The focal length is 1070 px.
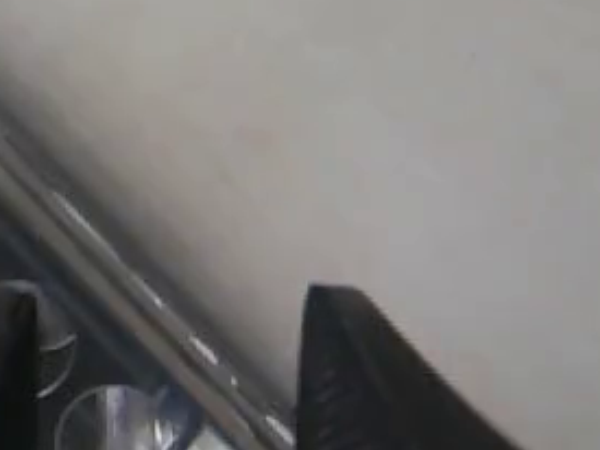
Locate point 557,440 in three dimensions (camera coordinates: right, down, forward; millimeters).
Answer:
(64, 53, 294)

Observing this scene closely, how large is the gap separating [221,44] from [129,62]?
0.024 m

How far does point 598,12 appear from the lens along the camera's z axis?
11.21 inches

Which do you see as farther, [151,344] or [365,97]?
[365,97]

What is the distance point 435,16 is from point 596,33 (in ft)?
0.136

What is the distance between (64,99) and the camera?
10.79 inches

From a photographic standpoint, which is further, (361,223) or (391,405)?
(361,223)

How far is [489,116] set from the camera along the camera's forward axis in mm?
285

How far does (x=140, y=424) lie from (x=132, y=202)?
9.4cm

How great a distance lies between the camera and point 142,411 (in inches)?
7.67

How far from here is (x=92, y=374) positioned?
0.194 meters

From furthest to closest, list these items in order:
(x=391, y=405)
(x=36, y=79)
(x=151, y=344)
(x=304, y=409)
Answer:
(x=36, y=79)
(x=151, y=344)
(x=304, y=409)
(x=391, y=405)

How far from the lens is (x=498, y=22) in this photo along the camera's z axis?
28.3 centimetres

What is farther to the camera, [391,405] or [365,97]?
[365,97]

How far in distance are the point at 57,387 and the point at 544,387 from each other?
0.472 feet

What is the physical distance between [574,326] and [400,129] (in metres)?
0.066

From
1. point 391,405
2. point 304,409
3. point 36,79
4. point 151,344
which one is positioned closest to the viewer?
point 391,405

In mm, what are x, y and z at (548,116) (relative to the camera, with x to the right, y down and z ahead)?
(64, -28, 286)

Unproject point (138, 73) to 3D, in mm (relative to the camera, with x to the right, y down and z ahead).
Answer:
(-42, -39, 275)

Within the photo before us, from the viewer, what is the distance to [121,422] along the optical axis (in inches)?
7.68

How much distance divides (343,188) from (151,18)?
0.067 m

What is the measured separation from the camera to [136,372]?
7.65 inches

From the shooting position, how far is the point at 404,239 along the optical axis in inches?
11.25
